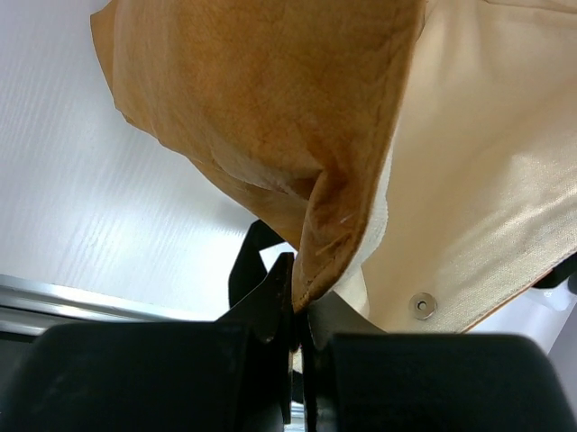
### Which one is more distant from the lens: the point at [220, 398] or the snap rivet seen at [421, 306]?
snap rivet seen at [421, 306]

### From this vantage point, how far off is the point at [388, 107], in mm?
74

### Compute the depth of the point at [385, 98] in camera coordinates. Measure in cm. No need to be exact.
7

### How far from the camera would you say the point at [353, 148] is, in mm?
81

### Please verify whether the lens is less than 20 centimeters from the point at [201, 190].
No.

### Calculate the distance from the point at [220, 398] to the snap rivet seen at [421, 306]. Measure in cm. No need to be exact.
17

